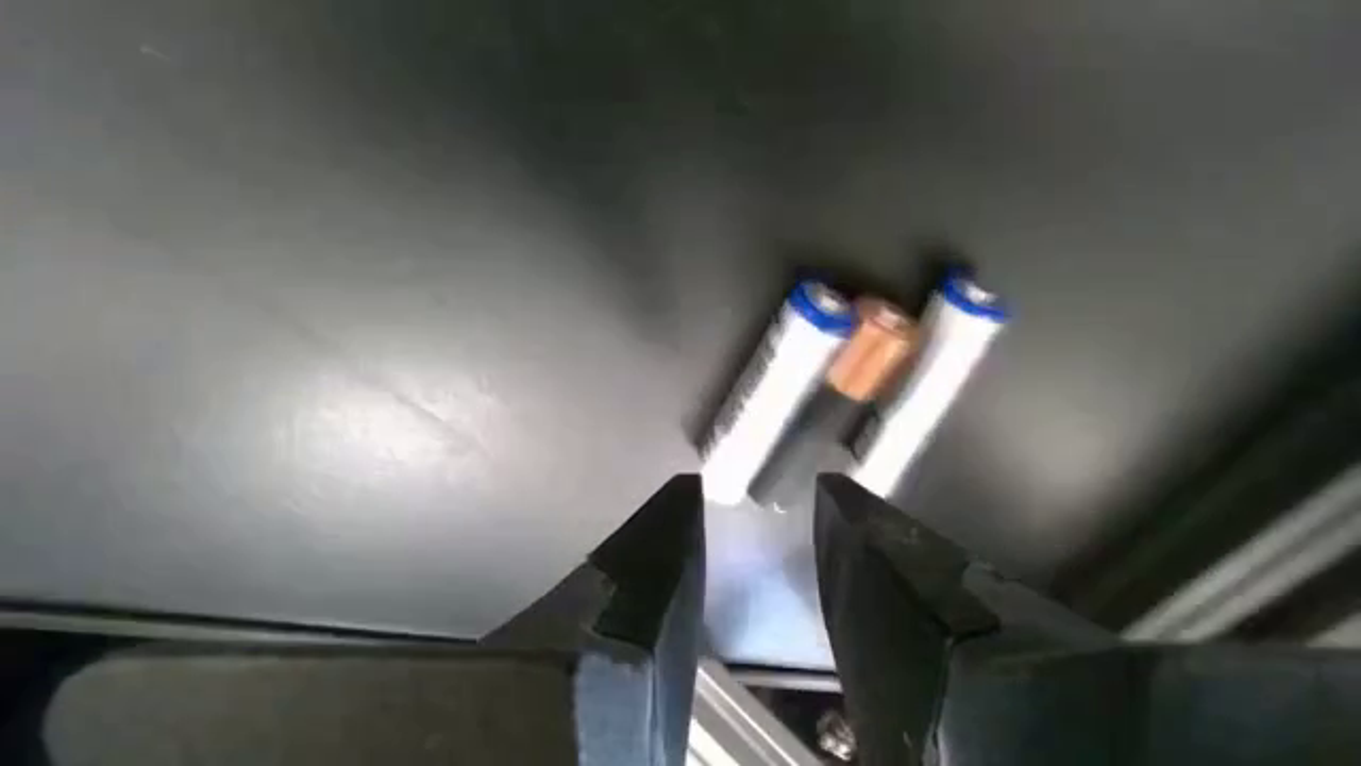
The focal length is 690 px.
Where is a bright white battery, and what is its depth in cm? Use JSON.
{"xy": [815, 322], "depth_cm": 9.6}
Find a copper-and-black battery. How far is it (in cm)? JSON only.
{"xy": [877, 352], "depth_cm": 10.1}
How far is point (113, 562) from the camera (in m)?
0.133
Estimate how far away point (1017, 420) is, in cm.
13.3
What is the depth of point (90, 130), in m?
0.082
